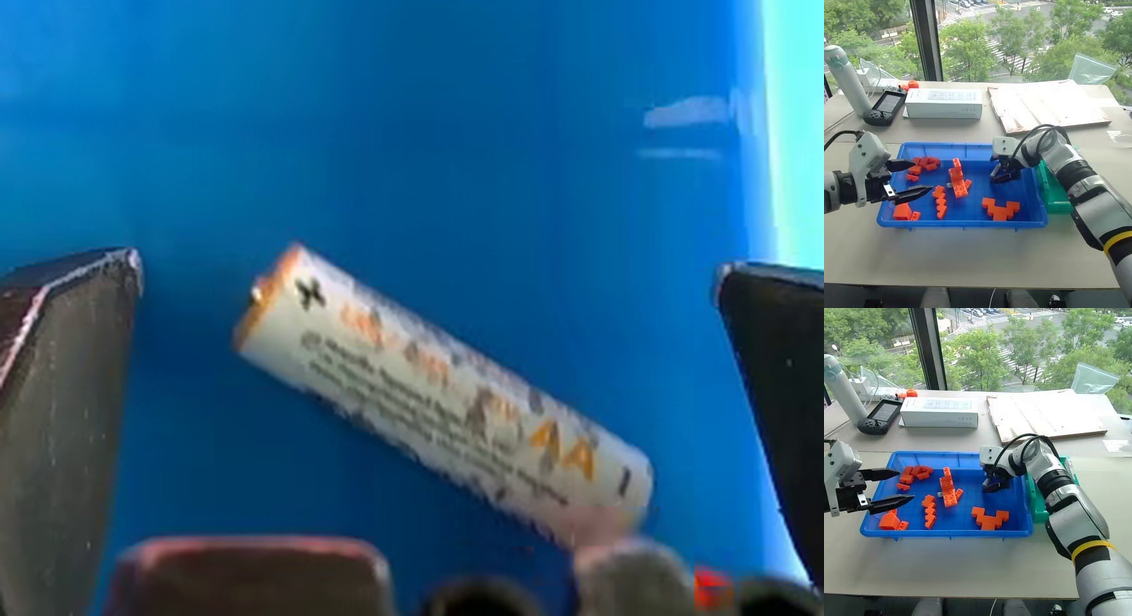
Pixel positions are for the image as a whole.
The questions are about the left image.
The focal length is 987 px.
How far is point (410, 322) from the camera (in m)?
0.106
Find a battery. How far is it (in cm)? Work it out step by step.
Pixel: (443, 420)
Opposite edges: (251, 289), (641, 522)
Apparent size = sqrt((641 - 251)^2 + (522 - 289)^2) = 454 px
Physical size ≈ 5.1 cm
Distance from the camera = focal length * physical size / apparent size = 987 * 5.1 / 454 = 11.1 cm
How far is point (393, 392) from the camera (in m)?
0.104
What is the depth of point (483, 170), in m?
0.124
